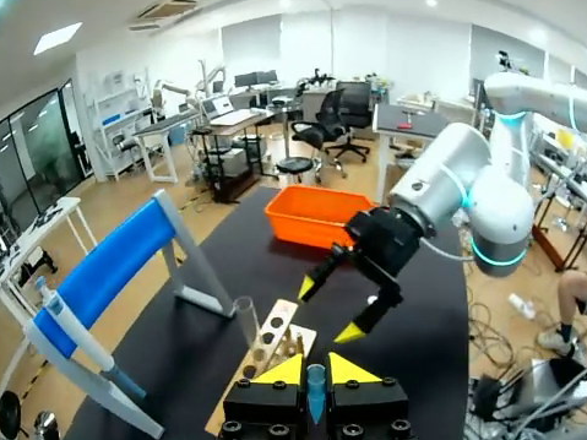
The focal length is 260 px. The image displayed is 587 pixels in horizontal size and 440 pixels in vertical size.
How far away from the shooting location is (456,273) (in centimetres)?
53.2

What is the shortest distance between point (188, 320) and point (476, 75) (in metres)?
5.547

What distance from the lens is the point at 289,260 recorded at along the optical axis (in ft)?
2.011

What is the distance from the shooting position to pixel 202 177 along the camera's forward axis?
2.931 meters

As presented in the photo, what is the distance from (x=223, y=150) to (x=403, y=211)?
2.711 metres

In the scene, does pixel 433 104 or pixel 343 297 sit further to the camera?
pixel 433 104

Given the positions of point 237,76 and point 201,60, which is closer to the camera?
point 201,60

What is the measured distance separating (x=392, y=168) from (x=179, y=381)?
98.43 inches

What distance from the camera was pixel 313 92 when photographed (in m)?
3.648

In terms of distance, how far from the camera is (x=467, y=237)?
170.6cm

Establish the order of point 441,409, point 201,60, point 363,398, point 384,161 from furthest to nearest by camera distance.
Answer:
point 201,60 → point 384,161 → point 441,409 → point 363,398

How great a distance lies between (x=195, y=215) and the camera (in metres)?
2.335

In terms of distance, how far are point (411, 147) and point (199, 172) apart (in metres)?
2.836

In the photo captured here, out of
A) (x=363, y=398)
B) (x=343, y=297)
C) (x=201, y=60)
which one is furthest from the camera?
(x=201, y=60)

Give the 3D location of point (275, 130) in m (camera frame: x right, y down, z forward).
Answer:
(-0.346, -1.625, 4.518)

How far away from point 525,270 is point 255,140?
2884 mm

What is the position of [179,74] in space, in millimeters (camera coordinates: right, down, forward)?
(-2444, -3187, 4549)

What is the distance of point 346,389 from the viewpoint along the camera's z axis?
0.086 metres

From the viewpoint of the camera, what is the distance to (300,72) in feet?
15.925

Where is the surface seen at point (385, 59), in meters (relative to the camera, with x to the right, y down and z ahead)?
(1.611, -3.103, 4.013)

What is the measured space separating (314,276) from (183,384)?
12.17 inches

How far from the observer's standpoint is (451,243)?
24.56 inches

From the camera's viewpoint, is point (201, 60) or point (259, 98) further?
point (259, 98)
